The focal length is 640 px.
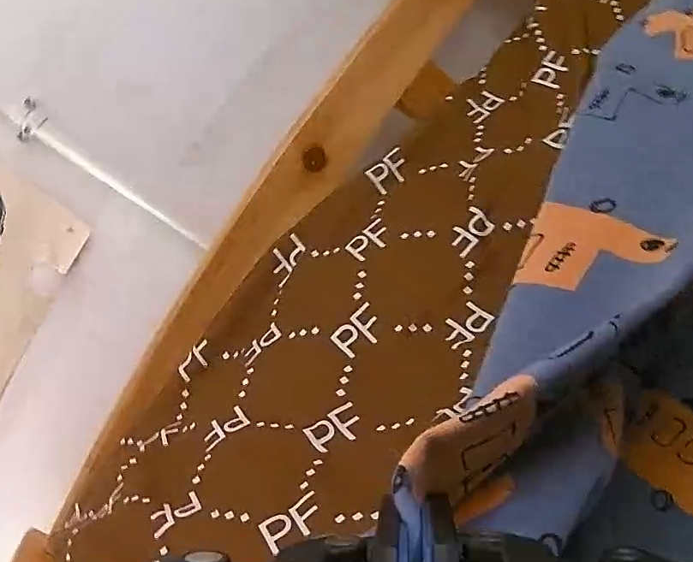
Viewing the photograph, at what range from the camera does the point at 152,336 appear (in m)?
0.586

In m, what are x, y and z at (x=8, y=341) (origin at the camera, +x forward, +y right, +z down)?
(0.552, -0.323, 0.050)

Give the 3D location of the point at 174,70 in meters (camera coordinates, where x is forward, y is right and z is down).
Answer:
(0.555, -0.159, -0.194)

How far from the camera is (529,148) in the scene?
47.2 centimetres

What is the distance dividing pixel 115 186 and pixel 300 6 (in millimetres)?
237

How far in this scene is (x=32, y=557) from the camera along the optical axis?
574 millimetres

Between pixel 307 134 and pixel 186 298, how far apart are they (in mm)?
182

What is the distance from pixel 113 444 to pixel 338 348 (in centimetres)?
27.4

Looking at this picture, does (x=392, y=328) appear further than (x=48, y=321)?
No

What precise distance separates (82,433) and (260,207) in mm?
279

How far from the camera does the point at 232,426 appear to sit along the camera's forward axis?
47.1cm

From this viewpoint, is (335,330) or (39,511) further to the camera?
(39,511)

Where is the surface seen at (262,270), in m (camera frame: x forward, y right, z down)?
(0.548, -0.072, -0.009)

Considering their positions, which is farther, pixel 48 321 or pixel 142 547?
pixel 48 321

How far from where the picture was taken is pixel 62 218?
549 millimetres

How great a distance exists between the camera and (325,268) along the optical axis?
518 mm

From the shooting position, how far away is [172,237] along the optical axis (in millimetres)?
578

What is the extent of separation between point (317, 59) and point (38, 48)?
0.264 metres

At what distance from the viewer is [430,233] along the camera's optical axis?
484 mm

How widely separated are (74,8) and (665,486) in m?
0.590

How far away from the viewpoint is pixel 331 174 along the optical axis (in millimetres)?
541
